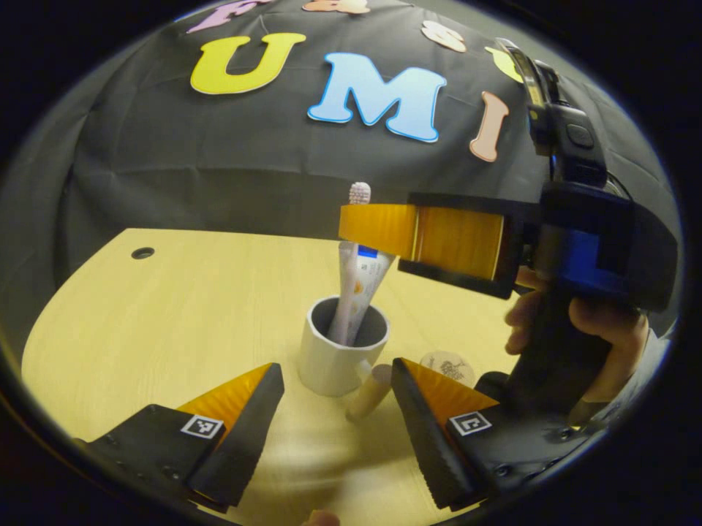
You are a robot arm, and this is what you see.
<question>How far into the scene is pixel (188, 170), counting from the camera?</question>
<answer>Maybe 47.1 centimeters.</answer>
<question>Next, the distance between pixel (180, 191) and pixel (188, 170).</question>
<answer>They're about 7.2 centimeters apart.</answer>
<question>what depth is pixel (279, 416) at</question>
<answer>Its depth is about 18.7 centimeters.</answer>
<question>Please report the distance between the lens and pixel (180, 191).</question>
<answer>Estimated at 49.4 centimeters.</answer>
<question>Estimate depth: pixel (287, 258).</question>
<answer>Around 51.1 centimeters.</answer>
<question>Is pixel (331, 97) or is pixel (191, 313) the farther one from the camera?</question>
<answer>Pixel (331, 97) is further.</answer>
